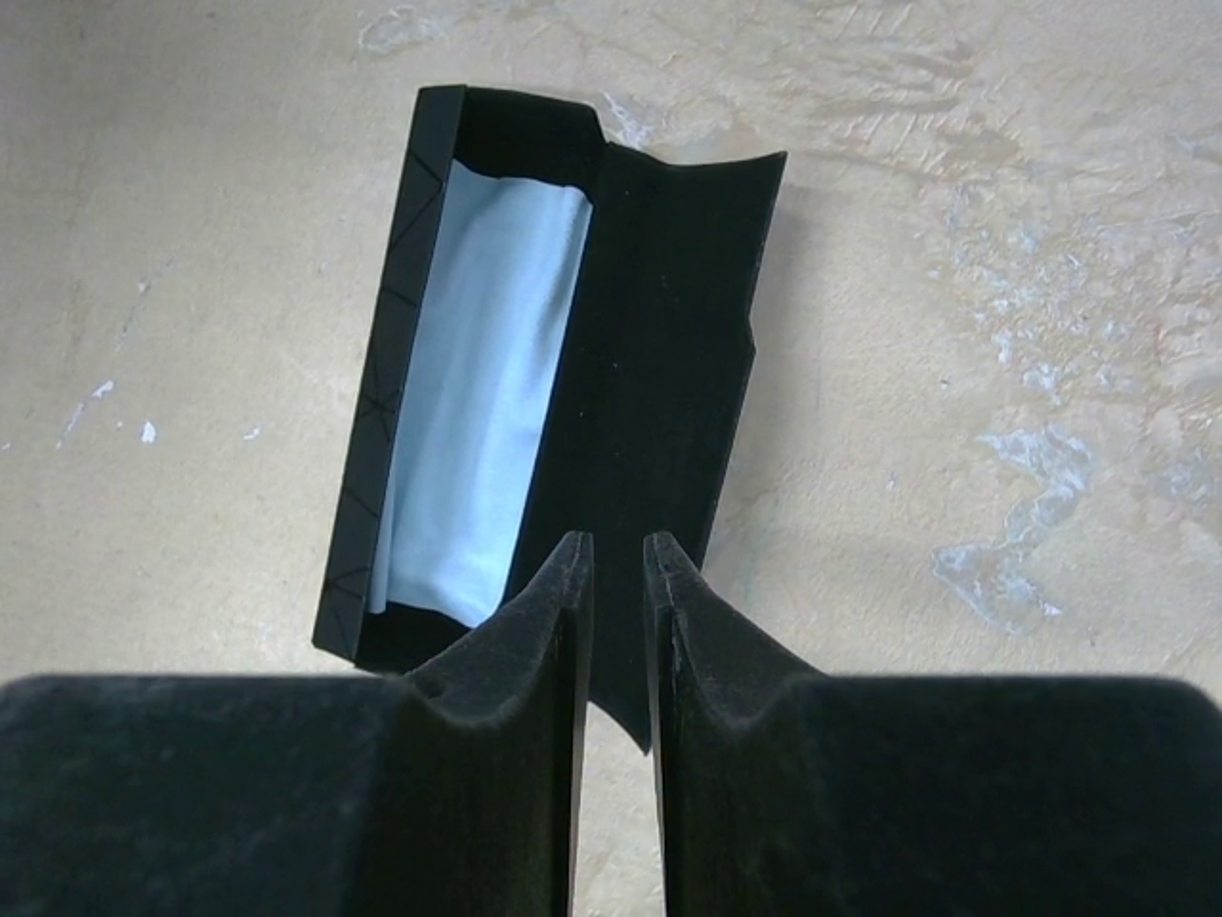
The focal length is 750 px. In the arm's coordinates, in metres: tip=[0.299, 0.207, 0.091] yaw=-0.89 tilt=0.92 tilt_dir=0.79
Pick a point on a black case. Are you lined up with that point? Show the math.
Black case: pixel (655, 358)
Going straight down, the gripper lands at: (656, 526)
Offset right in the picture: about 0.001 m
Offset up in the picture: about 0.048 m
Picture right, in the arm's axes = (cos(yaw), sin(yaw)) = (cos(-0.89), sin(-0.89)) = (0.629, -0.777)
Picture up, in the arm's axes = (-sin(yaw), cos(yaw)) = (0.777, 0.629)
Move = offset right * picture right + offset up * picture up = 0.001 * (0.629, -0.777) + 0.048 * (0.777, 0.629) = (0.038, 0.029) m
New position = tip + move = (0.299, 0.207) + (0.038, 0.029) = (0.337, 0.236) m
Distance to move = sqrt(0.038^2 + 0.029^2) = 0.048 m
Lined up (within 0.02 m)? 0.048 >= 0.02, so no
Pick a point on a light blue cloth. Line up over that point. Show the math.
Light blue cloth: pixel (510, 239)
Going straight down, the gripper lands at: (656, 526)
Offset right in the picture: about -0.042 m
Offset up in the picture: about 0.086 m
Picture right, in the arm's axes = (cos(yaw), sin(yaw)) = (cos(-0.89), sin(-0.89)) = (0.629, -0.777)
Picture up, in the arm's axes = (-sin(yaw), cos(yaw)) = (0.777, 0.629)
Move = offset right * picture right + offset up * picture up = -0.042 * (0.629, -0.777) + 0.086 * (0.777, 0.629) = (0.040, 0.087) m
New position = tip + move = (0.299, 0.207) + (0.040, 0.087) = (0.339, 0.294) m
Distance to move = sqrt(0.040^2 + 0.087^2) = 0.096 m
Lined up to begin with (within 0.02 m)? 0.096 >= 0.02, so no
